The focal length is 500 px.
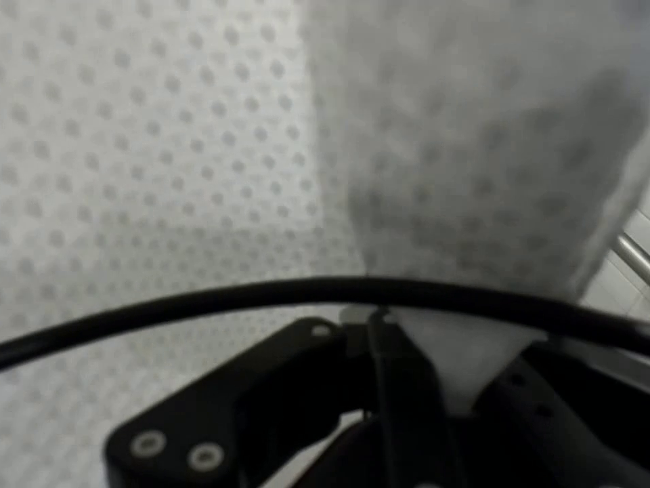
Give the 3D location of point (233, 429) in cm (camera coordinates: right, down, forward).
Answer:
(-1.6, 3.3, 8.8)

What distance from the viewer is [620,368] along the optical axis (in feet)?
0.362

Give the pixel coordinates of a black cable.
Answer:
(332, 291)

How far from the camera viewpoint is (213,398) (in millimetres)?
94

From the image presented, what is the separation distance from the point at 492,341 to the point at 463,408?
0.63 inches

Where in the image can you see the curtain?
(142, 135)

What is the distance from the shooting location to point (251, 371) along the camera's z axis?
4.00 inches

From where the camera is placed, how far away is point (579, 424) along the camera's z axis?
3.38 inches

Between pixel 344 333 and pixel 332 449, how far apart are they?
0.039 metres

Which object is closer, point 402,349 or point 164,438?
point 164,438

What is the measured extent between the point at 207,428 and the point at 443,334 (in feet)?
0.194

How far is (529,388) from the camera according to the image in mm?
96

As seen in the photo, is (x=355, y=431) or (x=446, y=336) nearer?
(x=355, y=431)

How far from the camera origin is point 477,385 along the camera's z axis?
10.1 cm

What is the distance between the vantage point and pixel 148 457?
0.079m

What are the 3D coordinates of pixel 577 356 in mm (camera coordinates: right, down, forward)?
(56, 25, 114)

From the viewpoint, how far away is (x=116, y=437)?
0.273 feet
